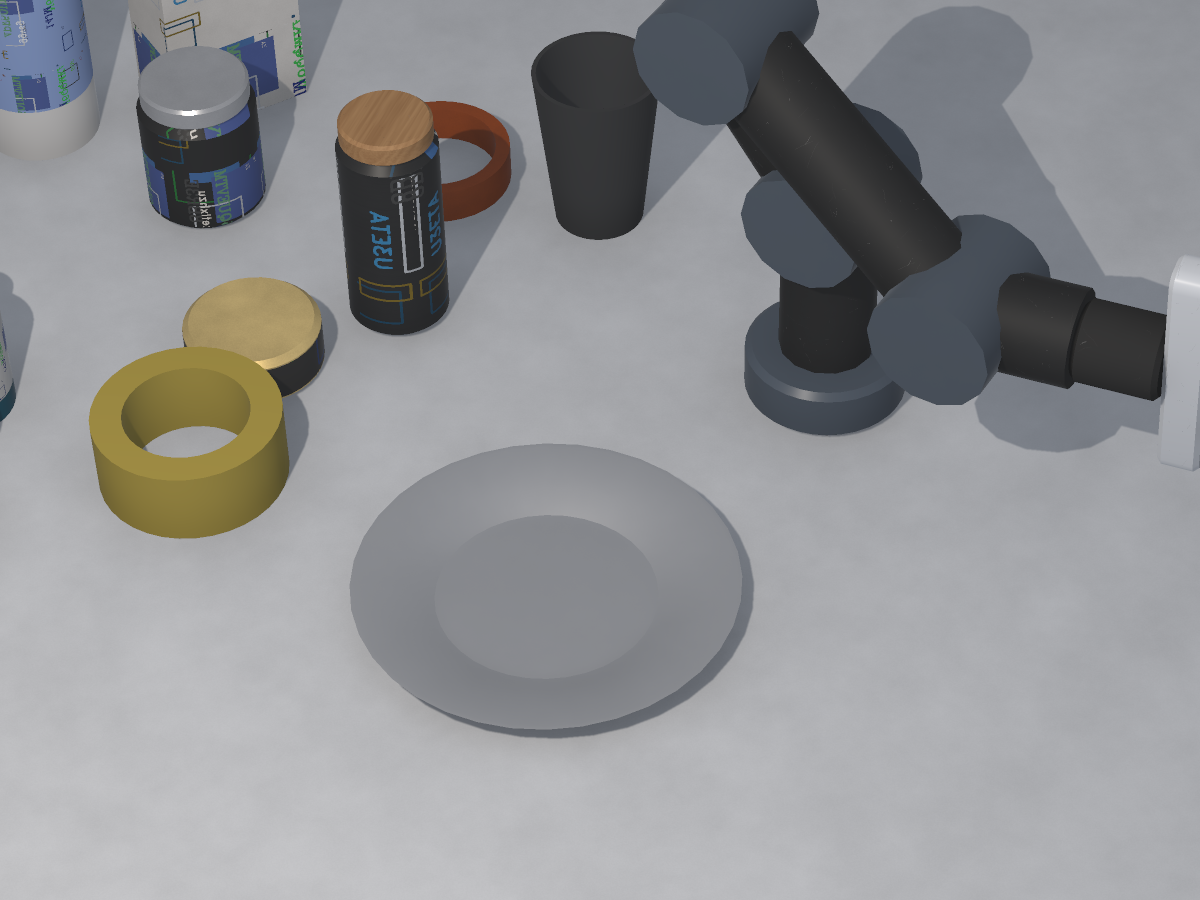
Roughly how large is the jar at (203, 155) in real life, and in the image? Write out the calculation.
Physical size ≈ 11.5 cm
Endpoints: (188, 47), (213, 227)
Size in pixels = √((213 − 188)² + (227 − 47)²) = 182 px
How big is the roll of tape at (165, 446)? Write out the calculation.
Physical size ≈ 11.1 cm
Endpoints: (95, 458), (284, 426)
Size in pixels = √((284 − 95)² + (458 − 426)²) = 192 px
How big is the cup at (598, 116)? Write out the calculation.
Physical size ≈ 13.1 cm
Endpoints: (584, 32), (620, 235)
Size in pixels = √((620 − 584)² + (235 − 32)²) = 206 px
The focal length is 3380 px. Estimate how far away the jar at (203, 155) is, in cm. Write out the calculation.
Distance from the camera = focal length × physical size ÷ size in pixels = 3380 × 11.5 ÷ 182 = 213.6 cm
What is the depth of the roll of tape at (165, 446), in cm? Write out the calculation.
Distance from the camera = focal length × physical size ÷ size in pixels = 3380 × 11.1 ÷ 192 = 195.4 cm
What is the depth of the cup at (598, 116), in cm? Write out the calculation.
Distance from the camera = focal length × physical size ÷ size in pixels = 3380 × 13.1 ÷ 206 = 214.9 cm
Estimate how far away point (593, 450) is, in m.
1.999
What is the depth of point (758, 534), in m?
1.970
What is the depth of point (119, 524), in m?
1.985
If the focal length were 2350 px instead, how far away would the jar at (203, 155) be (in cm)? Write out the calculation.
Distance from the camera = focal length × physical size ÷ size in pixels = 2350 × 11.5 ÷ 182 = 148.5 cm
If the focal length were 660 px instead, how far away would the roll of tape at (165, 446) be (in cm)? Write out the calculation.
Distance from the camera = focal length × physical size ÷ size in pixels = 660 × 11.1 ÷ 192 = 38.2 cm
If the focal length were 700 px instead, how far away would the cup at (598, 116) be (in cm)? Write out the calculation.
Distance from the camera = focal length × physical size ÷ size in pixels = 700 × 13.1 ÷ 206 = 44.5 cm
